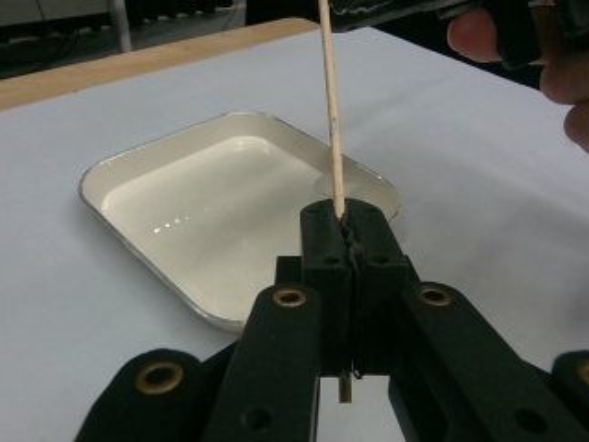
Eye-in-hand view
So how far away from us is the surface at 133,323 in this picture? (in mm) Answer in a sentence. The surface at 133,323 lies at roughly 188 millimeters from the camera.
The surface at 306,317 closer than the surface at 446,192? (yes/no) Yes
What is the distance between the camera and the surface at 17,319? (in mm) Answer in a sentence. The camera is separated from the surface at 17,319 by 183 millimeters.
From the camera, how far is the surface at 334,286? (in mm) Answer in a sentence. From the viewpoint of this photo, the surface at 334,286 is 78 millimeters away.
